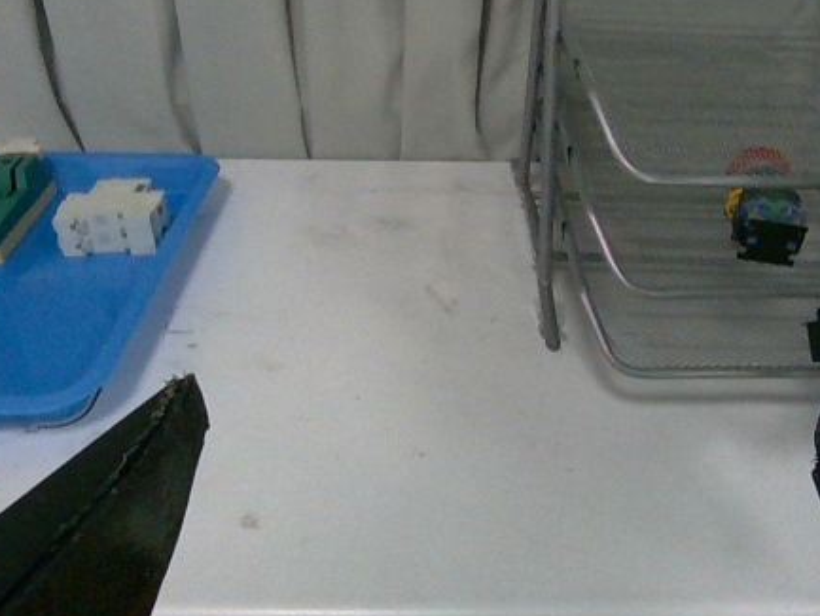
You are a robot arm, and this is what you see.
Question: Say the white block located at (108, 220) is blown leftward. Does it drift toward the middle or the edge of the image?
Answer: the edge

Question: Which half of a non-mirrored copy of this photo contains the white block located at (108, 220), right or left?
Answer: left

